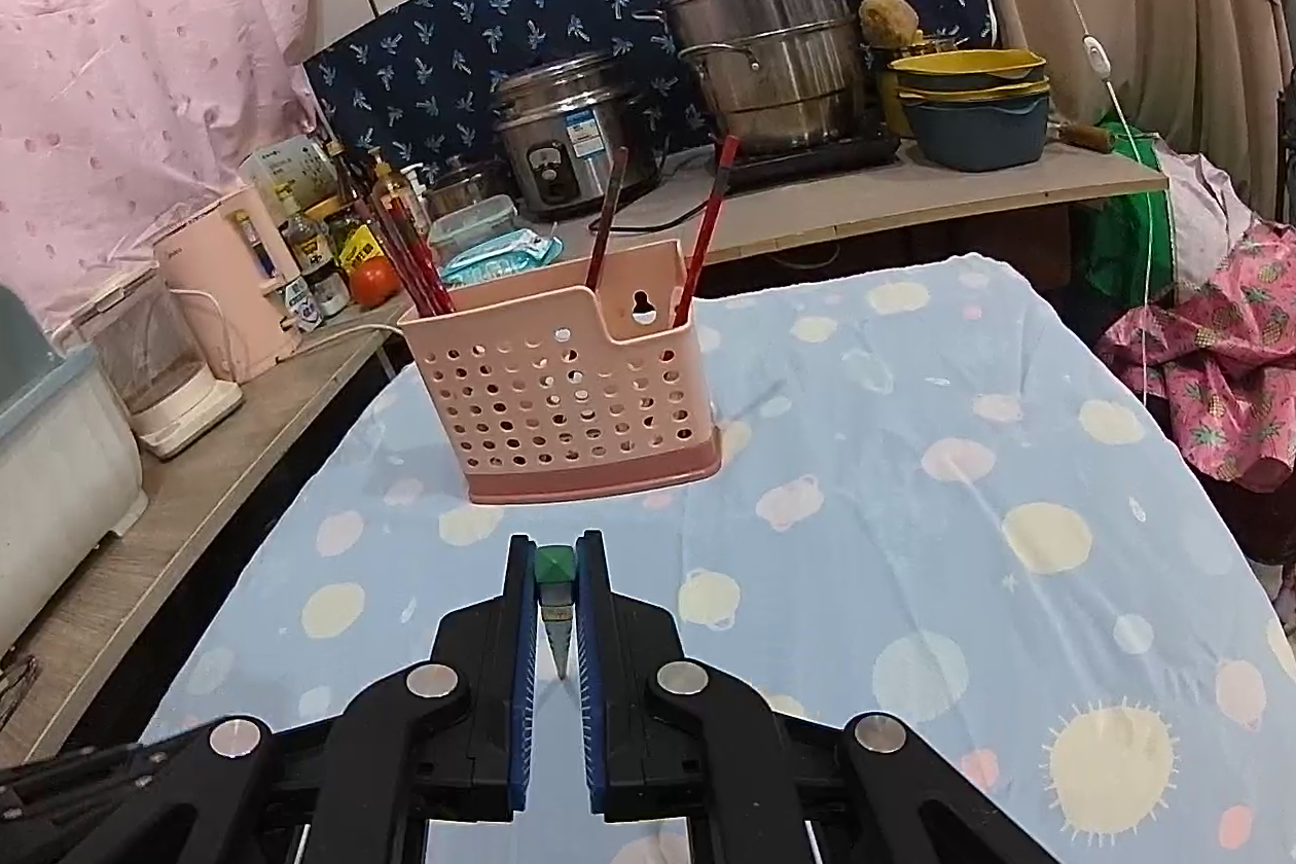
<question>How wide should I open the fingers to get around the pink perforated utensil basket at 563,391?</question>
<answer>Best guess: 181 millimeters.</answer>
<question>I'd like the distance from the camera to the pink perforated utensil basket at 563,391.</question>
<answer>The camera is 400 millimeters from the pink perforated utensil basket at 563,391.</answer>
